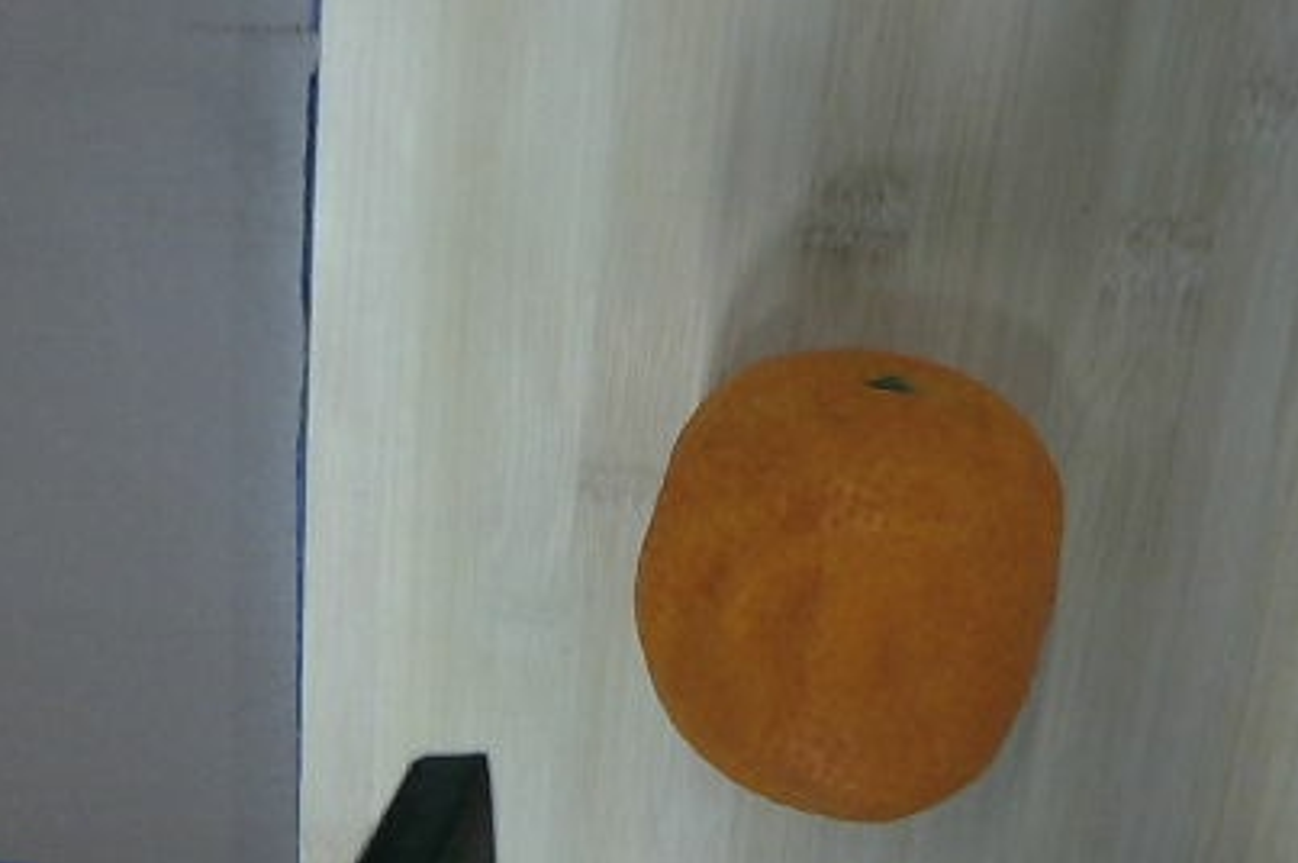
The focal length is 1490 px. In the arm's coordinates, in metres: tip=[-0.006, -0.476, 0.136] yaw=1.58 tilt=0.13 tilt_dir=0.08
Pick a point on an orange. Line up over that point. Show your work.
Orange: pixel (845, 600)
Going straight down, the gripper lands at: (899, 515)
Gap right in the image ≈ -0.008 m
Gap up in the image ≈ -0.013 m
Image right, in the arm's axes = (cos(yaw), sin(yaw)) = (cos(1.58), sin(1.58)) = (-0.009, 1.000)
Image up, in the arm's axes = (-sin(yaw), cos(yaw)) = (-1.000, -0.009)
Move = gap right · image right + gap up · image up = -0.008 · (-0.009, 1.000) + (-0.013) · (-1.000, -0.009) = (0.013, -0.008) m
New position = tip + move = (-0.006, -0.476) + (0.013, -0.008) = (0.007, -0.484) m
Length of the move = √(0.013² + (-0.008)²) = 0.015 m
Lined up to begin with (within 0.02 m)? 0.015 < 0.02, so yes
